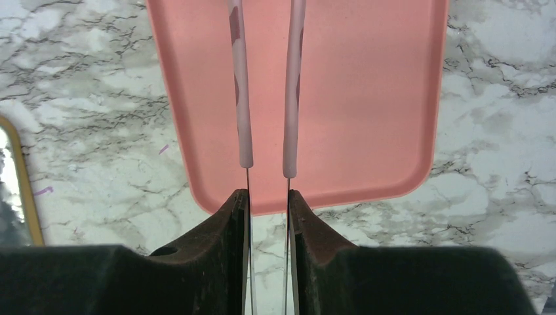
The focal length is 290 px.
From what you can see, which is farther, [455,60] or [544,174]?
[544,174]

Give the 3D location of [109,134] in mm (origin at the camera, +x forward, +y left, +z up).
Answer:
(242, 146, 21)

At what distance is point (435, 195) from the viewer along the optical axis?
0.289m

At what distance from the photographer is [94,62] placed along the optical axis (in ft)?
0.724

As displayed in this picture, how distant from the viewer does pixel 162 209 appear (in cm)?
27.2

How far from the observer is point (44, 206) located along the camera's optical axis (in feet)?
0.857

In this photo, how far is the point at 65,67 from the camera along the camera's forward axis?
0.724 ft

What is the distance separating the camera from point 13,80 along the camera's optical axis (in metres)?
0.221

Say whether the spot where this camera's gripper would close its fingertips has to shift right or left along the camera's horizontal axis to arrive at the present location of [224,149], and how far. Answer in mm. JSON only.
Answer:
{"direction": "left", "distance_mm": 44}

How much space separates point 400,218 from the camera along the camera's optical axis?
296mm

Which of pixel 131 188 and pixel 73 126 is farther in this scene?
pixel 131 188

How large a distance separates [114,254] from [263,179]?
9.16 inches

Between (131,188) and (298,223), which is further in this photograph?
(131,188)

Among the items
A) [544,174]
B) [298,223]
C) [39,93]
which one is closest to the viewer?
[298,223]

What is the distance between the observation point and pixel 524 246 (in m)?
0.323

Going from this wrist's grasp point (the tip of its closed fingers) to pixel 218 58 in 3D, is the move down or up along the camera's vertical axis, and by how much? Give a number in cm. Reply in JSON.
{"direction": "up", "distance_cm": 9.8}

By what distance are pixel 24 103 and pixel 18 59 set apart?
3.4cm

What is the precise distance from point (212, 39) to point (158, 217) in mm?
172

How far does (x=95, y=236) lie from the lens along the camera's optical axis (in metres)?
0.277

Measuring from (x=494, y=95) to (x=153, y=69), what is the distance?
0.298m

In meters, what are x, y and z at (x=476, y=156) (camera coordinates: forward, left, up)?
(0.277, -0.193, 0.003)

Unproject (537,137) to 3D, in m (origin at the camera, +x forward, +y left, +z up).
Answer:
(0.274, -0.252, 0.021)

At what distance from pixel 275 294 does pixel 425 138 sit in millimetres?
230

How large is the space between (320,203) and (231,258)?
0.644 ft

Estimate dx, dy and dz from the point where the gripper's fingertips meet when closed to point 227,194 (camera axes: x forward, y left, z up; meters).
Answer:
(0.119, 0.044, -0.014)

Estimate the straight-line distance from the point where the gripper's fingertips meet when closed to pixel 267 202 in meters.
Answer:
0.127

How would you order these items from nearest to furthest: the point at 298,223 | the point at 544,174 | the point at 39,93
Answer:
the point at 298,223 < the point at 39,93 < the point at 544,174
